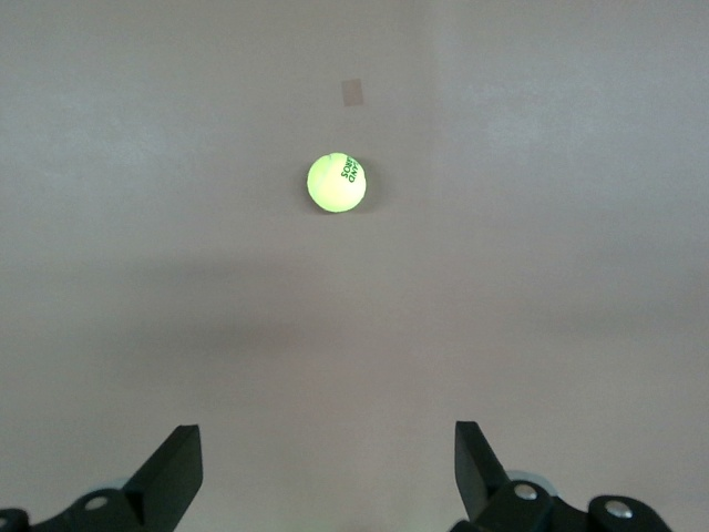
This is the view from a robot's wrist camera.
> The yellow-green tennis ball at x=336, y=176: still ahead of the fingertips after they advance 550 mm in the direction they face? Return a boolean.
False
